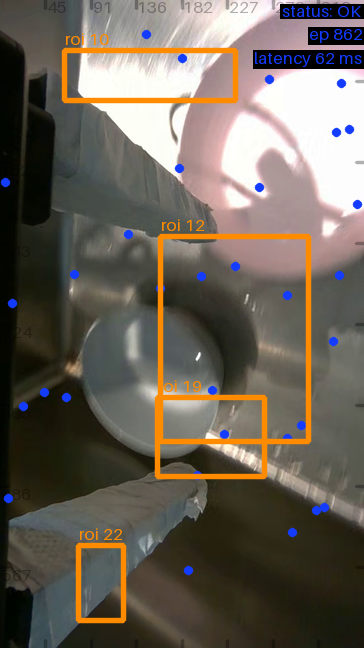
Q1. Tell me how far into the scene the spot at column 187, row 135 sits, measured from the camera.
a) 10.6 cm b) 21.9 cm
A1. b

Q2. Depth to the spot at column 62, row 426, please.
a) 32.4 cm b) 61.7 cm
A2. a

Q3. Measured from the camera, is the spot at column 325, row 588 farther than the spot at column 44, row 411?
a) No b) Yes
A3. a

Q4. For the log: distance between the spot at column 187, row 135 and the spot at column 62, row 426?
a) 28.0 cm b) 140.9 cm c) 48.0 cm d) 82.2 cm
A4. a

